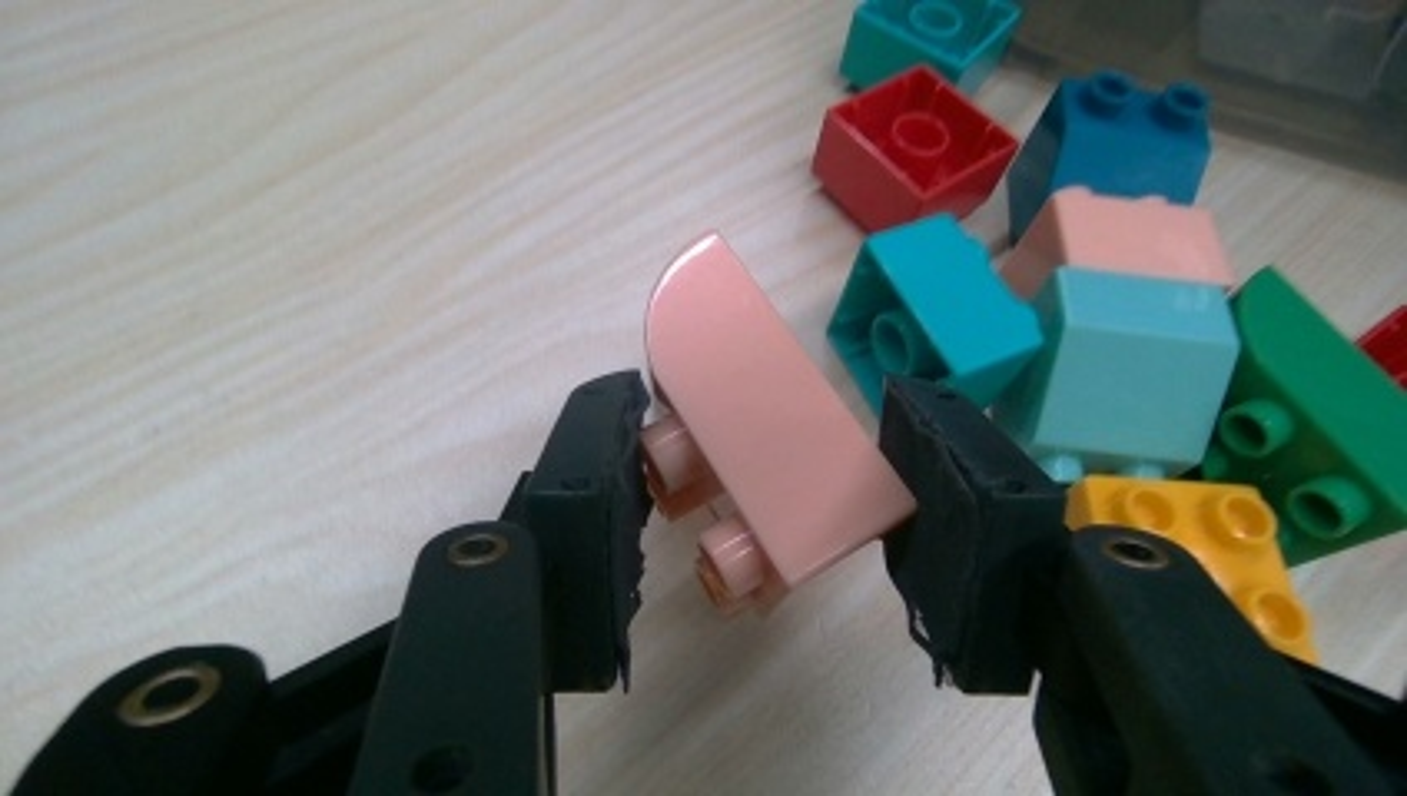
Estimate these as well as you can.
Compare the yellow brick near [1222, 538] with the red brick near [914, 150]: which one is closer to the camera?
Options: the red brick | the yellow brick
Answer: the yellow brick
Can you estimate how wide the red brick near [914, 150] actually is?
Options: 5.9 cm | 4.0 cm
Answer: 4.0 cm
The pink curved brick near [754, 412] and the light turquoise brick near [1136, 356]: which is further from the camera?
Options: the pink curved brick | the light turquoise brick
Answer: the light turquoise brick
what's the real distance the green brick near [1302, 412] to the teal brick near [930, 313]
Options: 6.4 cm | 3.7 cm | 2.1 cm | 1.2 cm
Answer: 6.4 cm
